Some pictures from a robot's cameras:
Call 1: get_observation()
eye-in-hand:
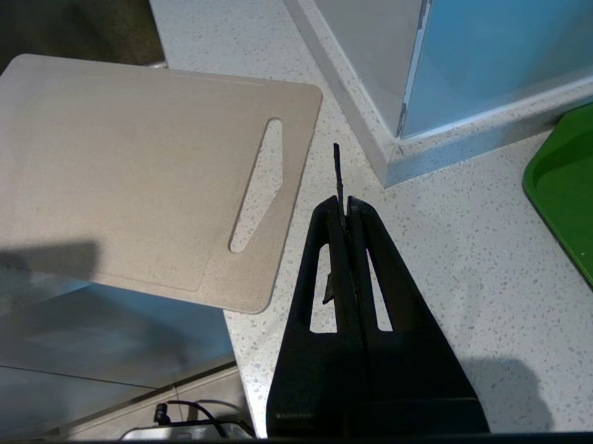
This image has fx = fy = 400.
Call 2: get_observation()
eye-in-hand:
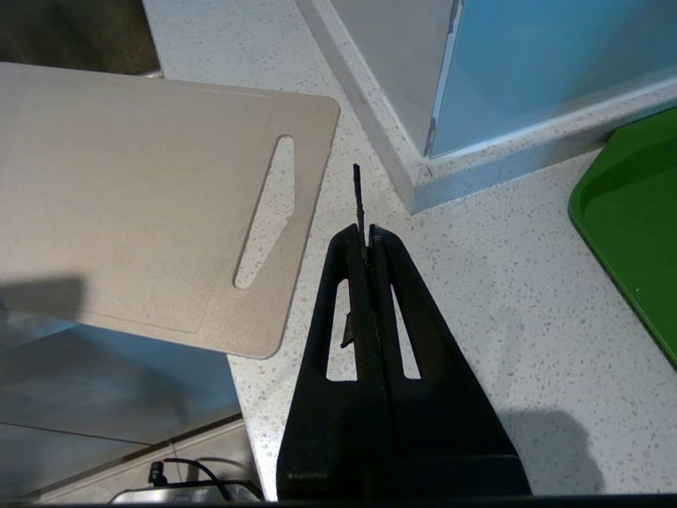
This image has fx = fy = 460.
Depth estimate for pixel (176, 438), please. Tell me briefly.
112.8 cm, roughly.
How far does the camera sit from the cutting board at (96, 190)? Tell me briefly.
Close to 37.9 cm.
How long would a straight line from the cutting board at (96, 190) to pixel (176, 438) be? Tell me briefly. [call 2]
I'd say 93.9 cm.
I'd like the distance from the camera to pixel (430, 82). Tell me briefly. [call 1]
I'd say 27.2 cm.
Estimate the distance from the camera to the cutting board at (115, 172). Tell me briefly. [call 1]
Its depth is about 38.8 cm.
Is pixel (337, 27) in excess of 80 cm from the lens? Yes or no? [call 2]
No.
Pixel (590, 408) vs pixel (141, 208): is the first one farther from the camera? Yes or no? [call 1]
No.
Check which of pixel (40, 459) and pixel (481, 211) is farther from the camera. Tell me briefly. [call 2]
Pixel (40, 459) is the farther one.
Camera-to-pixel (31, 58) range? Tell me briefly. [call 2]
Roughly 64.6 cm from the viewpoint.
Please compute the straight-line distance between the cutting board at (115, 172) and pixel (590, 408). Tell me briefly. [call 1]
Close to 44.8 cm.
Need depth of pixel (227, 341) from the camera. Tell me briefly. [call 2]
That's 32.5 cm.
